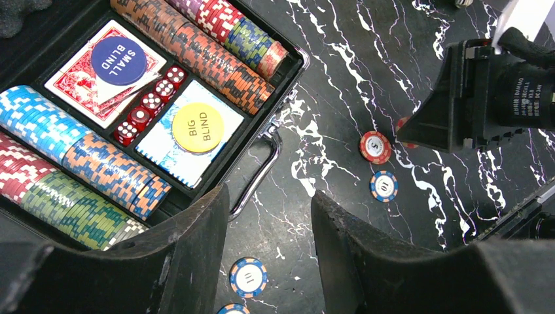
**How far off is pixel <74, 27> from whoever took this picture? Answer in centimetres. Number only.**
25.4

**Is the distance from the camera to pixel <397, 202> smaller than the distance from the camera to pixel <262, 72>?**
no

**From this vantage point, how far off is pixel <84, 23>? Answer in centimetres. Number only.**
26.0

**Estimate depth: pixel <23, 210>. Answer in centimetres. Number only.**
23.4

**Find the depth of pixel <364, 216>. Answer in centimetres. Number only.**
35.1

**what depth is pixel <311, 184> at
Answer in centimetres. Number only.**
33.7

